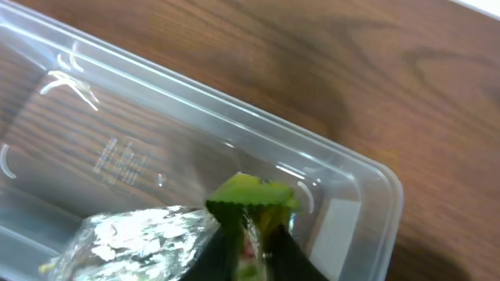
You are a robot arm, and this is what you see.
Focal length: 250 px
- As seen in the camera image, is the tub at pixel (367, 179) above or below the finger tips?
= above
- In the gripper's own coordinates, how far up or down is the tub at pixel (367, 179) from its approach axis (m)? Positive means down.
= 0.024
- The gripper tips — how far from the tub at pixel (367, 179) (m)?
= 0.105
